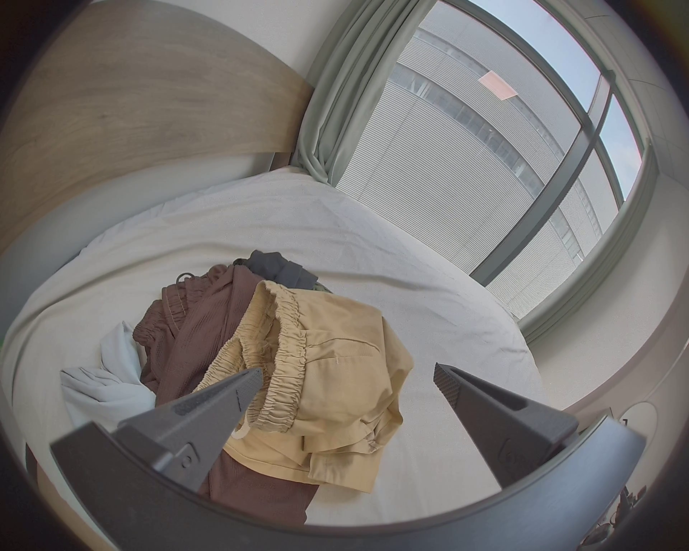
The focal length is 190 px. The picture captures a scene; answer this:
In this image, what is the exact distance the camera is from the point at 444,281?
845 millimetres

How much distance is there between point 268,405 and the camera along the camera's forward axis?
0.409 ft

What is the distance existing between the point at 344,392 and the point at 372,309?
211mm

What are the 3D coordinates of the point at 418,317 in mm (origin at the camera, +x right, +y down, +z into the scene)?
(221, 124, 518)

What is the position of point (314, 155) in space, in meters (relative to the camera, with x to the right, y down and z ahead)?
(-0.161, -0.666, 0.918)

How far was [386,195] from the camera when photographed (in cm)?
115.4

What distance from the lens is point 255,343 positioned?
203 millimetres

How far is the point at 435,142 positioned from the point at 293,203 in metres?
0.949

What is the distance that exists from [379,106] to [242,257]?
1.135 metres

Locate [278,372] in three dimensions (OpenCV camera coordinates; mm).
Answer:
(-55, 83, 142)

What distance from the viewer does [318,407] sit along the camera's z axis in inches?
5.33

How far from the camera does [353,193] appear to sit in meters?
1.174

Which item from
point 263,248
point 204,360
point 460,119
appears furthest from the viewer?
point 460,119

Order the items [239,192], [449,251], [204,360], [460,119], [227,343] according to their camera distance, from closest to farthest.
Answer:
[204,360]
[227,343]
[239,192]
[460,119]
[449,251]

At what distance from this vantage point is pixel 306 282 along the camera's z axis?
35.0 centimetres

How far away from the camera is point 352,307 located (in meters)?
0.333

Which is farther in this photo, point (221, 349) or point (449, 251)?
point (449, 251)

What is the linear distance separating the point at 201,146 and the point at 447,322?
0.967m

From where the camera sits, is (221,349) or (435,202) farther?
(435,202)

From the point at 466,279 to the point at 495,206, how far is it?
22.49 inches

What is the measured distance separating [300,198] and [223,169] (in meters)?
0.337

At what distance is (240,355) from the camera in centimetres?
18.7

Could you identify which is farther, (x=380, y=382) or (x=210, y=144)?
(x=210, y=144)
